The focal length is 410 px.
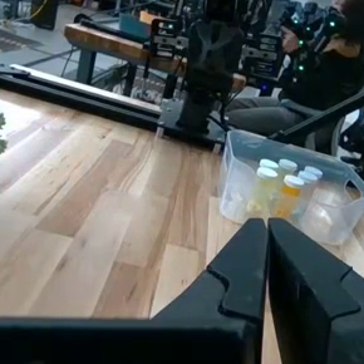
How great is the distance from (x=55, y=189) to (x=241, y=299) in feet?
1.467

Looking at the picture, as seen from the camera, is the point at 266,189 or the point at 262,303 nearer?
the point at 262,303

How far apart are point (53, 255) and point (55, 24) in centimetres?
527.8

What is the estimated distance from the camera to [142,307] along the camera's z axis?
0.350 meters

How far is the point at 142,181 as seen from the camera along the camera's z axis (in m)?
0.560

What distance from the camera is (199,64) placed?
642mm

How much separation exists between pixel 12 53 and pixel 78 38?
8.875ft

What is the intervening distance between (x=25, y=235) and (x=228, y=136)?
0.982 feet

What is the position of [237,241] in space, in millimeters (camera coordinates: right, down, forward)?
(12, 13, 88)

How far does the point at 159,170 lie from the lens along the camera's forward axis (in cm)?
60.8

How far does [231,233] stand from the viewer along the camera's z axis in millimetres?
492

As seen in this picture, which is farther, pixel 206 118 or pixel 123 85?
pixel 123 85

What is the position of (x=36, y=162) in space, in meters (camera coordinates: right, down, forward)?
(-0.179, -0.025, 0.534)

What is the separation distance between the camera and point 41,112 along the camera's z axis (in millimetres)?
702

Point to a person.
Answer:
(348, 39)

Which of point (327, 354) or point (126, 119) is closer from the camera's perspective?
point (327, 354)

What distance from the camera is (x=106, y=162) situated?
58.5 centimetres

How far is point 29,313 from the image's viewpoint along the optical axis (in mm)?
318
